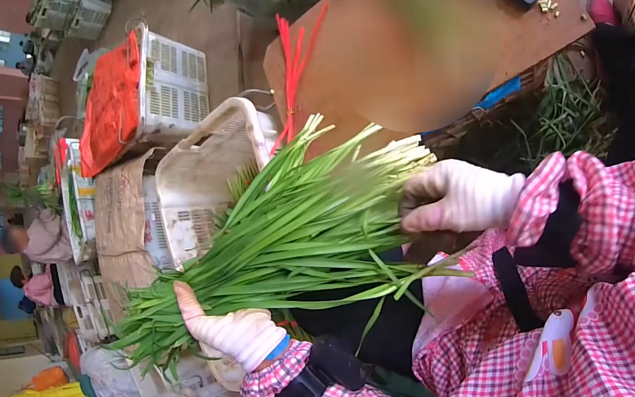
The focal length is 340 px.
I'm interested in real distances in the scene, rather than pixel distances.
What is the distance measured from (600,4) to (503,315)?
74.0 centimetres

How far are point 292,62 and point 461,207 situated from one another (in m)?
0.556

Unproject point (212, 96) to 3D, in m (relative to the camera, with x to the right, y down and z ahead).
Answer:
(-0.505, -0.462, 1.486)

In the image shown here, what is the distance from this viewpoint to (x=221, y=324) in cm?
33.4

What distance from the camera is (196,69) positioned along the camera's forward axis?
1.400 metres

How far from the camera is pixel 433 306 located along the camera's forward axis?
44.5cm

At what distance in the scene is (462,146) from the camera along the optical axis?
2.581 feet

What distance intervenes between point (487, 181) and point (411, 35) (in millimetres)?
381

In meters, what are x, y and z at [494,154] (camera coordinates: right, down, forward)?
(0.410, -0.095, 0.706)

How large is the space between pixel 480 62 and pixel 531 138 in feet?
0.960

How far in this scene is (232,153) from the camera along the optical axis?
1.023 metres

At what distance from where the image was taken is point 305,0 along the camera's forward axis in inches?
32.60

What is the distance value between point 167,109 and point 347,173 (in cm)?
109.7

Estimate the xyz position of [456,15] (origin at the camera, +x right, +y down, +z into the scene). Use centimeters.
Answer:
(23.7, -31.8, 49.0)

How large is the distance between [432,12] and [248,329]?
22.62 inches

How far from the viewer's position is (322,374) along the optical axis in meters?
0.329

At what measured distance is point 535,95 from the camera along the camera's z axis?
0.639 metres

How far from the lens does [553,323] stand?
0.257 meters
